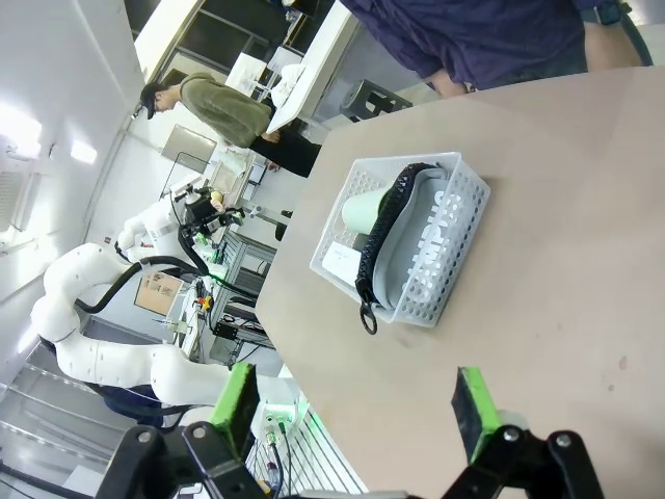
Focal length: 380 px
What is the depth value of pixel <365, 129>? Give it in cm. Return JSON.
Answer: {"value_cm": 86}
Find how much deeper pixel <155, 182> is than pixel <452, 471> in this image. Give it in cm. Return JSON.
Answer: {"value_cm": 434}
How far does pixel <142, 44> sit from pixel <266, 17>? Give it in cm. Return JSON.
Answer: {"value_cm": 179}
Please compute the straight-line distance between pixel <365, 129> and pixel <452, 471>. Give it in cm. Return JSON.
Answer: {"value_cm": 74}
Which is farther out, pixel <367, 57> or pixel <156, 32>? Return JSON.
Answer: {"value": "pixel <156, 32>"}
